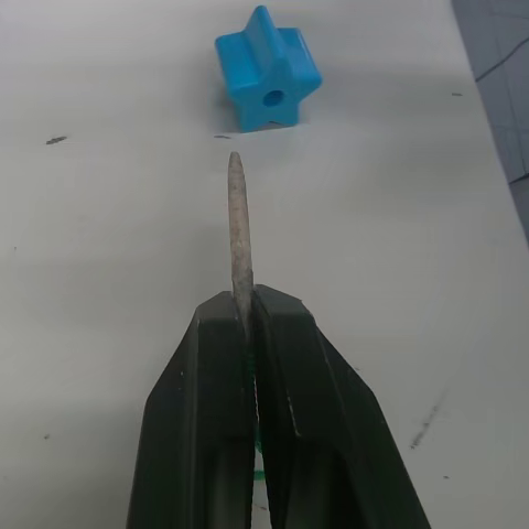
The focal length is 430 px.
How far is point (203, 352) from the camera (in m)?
0.070
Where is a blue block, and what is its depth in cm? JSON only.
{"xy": [267, 67], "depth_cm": 14.2}
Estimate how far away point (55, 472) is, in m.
0.111
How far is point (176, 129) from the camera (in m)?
0.169
